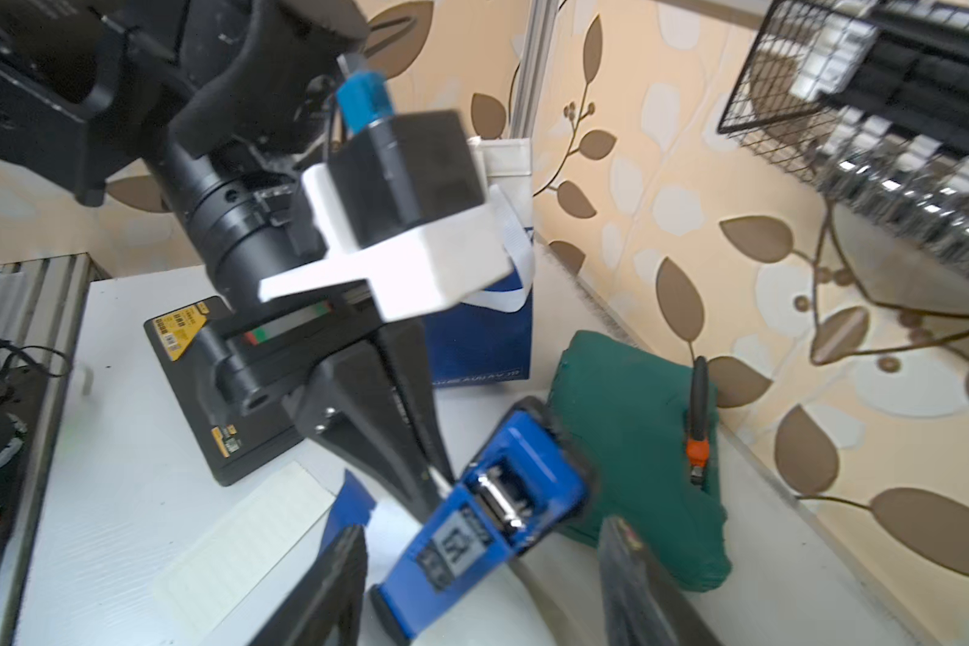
Estimate the distance between the camera and the orange-and-black handle. Report lengths in cm.
around 44.0 cm
If I wanted my jaws lined up with the orange-and-black handle, how far would I slide sideways? Report lengths in cm.
right by 23.7 cm
